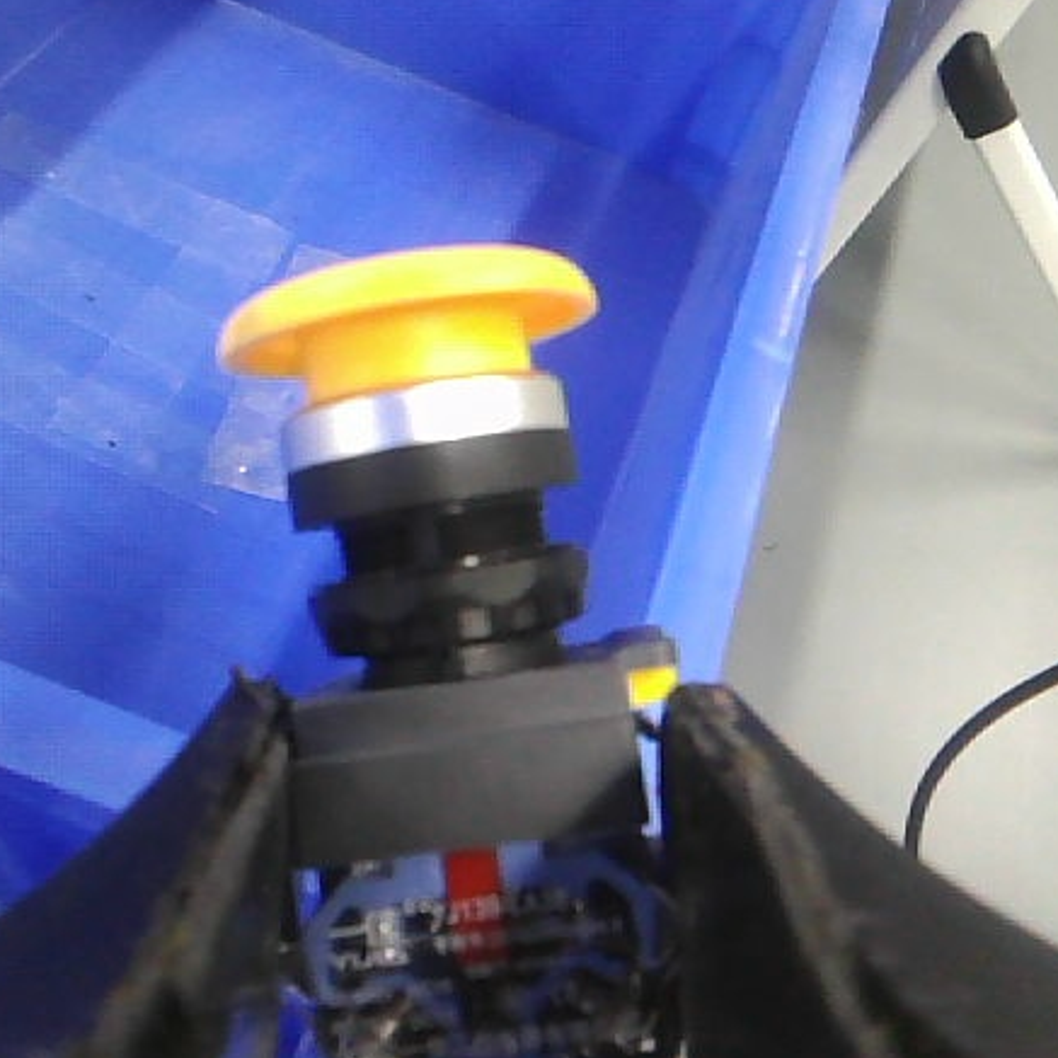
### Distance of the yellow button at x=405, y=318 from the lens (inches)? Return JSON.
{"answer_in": 4.4}

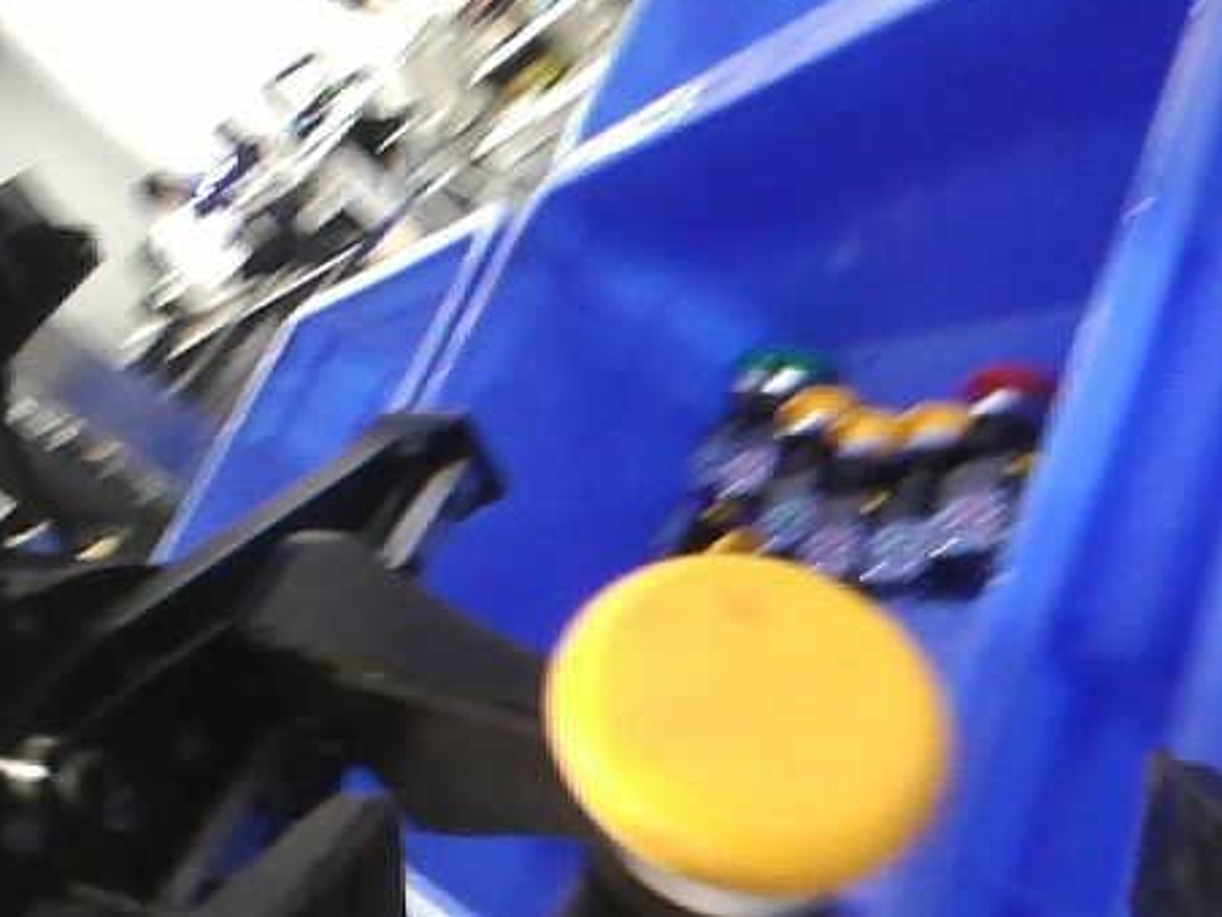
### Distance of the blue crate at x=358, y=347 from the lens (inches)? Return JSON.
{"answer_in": 38.9}

